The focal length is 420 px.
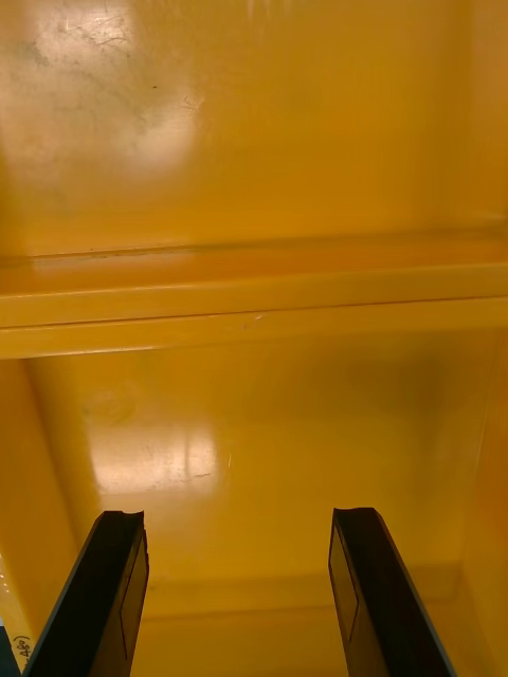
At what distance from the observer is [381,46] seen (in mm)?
204

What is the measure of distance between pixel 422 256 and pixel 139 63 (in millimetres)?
169

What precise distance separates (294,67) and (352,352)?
0.534ft

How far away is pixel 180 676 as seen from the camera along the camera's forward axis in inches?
12.35

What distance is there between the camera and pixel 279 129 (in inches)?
8.56

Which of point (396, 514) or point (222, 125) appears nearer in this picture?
point (222, 125)

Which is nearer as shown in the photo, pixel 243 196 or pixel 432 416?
pixel 243 196

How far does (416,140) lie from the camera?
8.66 inches

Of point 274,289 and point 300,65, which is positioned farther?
point 300,65

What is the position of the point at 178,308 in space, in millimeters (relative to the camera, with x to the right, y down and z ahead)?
(-29, -9, 184)

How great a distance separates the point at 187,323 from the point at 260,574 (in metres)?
0.249

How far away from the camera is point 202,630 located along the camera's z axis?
1.108 ft

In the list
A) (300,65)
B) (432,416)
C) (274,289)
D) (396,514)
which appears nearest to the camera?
(274,289)

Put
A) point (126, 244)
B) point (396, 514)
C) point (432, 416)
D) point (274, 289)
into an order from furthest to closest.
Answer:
point (396, 514) → point (432, 416) → point (126, 244) → point (274, 289)

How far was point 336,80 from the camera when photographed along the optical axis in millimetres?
210

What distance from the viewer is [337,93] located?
21.2cm

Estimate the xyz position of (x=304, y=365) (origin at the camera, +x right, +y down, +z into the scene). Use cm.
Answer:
(3.8, 2.4, 26.5)

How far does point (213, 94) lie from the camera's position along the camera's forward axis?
8.32 inches

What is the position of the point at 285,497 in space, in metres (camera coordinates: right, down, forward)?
(0.030, 0.124, 0.303)

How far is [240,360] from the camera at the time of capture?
0.263 meters

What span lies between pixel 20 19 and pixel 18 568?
11.75 inches

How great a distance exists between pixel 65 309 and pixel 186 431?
13.2 centimetres

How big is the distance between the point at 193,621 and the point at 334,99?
39.6cm
